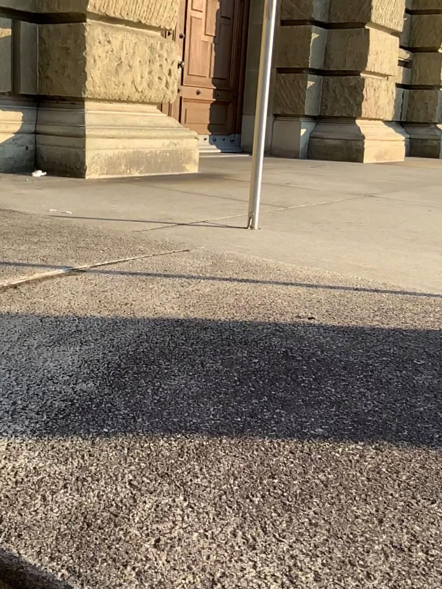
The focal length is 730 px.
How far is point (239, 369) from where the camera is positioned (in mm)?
1199

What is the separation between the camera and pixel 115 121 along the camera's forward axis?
4.56 meters

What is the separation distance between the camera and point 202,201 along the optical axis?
3.72 meters

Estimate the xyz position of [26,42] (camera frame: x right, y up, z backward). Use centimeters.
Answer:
(-125, 162, -454)

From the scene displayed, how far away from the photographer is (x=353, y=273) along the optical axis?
210cm

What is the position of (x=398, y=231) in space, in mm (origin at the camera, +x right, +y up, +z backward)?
(758, 270, -3163)

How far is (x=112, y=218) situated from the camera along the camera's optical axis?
2.75 meters

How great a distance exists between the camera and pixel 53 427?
0.96 meters

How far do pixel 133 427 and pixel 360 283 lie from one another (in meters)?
1.12

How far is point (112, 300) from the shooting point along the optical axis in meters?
1.53

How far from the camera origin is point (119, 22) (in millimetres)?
4572

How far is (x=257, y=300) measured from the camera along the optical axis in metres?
1.63

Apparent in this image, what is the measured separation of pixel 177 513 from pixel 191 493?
42 millimetres

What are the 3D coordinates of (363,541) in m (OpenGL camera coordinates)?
(0.14, -0.24, -0.76)

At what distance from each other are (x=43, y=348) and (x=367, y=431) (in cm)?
55
